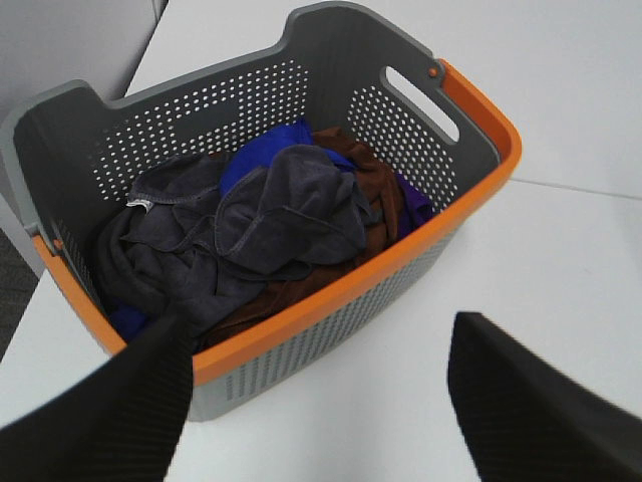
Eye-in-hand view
Prompt: Could you work out the distance between point (638,33) and point (610,272)? (Unit: mm)
Response: 570

Prompt: Which of point (480,424) and point (470,95) is at the greater distance from the camera?
Response: point (470,95)

Prompt: What's the camera depth reading for point (604,159)? (Unit: mm)
Response: 714

Prompt: Point (610,272) — depth? (Unit: mm)
Response: 601

Prompt: what depth is point (150,330) at
(Unit: mm)
Response: 105

Prompt: Which of point (205,437) and point (638,33) is the camera farther from?
Response: point (638,33)

Prompt: From point (604,159), how far is point (470,95)? (Unit: mm)
Response: 370

